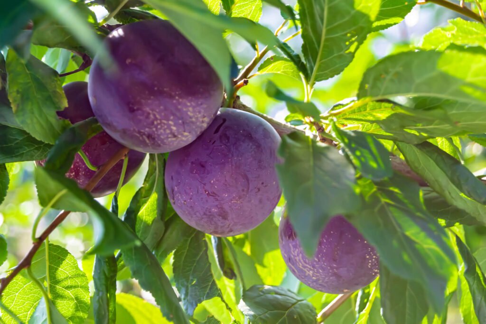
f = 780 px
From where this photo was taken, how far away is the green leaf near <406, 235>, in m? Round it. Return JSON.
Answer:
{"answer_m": 0.30}
